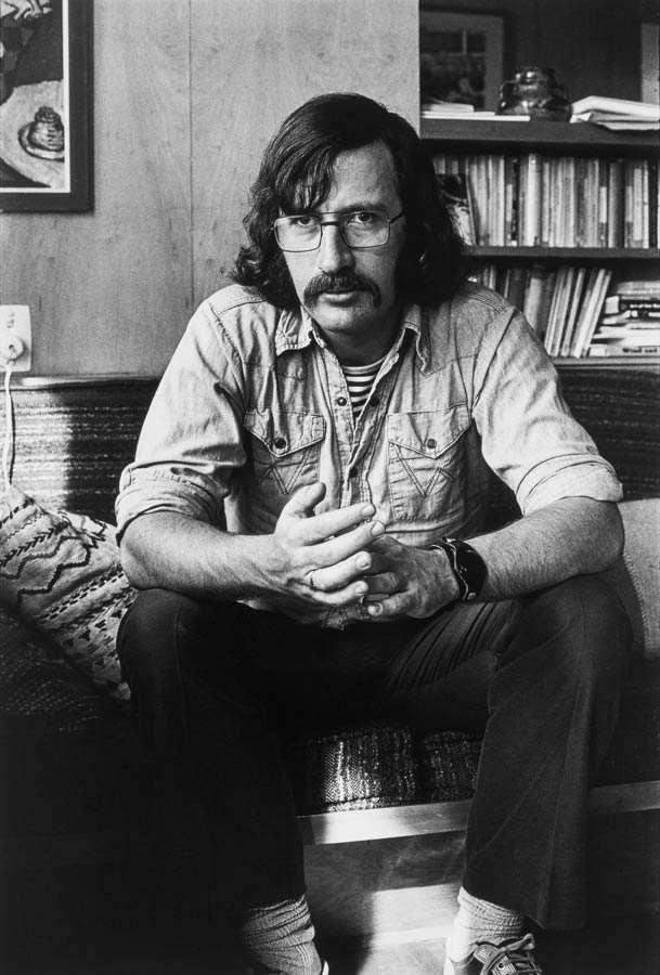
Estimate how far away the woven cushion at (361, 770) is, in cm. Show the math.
Edges: (291, 774), (417, 762)
Physical size ≈ 16.4 cm
Apparent size = √((417 − 291)² + (774 − 762)²) = 127 px
Focal length ≈ 1000 px
Depth = focal length × physical size ÷ apparent size = 1000 × 16.4 ÷ 127 = 129.1 cm
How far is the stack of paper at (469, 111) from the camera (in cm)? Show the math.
Edges: (421, 112), (528, 115)
Physical size ≈ 22.4 cm
Apparent size = √((528 − 421)² + (115 − 112)²) = 107 px
Depth = focal length × physical size ÷ apparent size = 1000 × 22.4 ÷ 107 = 209.3 cm
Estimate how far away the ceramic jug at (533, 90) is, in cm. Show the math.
Edges: (497, 105), (570, 105)
Physical size ≈ 15.4 cm
Apparent size = 570 − 497 = 73 px
Depth = focal length × physical size ÷ apparent size = 1000 × 15.4 ÷ 73 = 211.0 cm
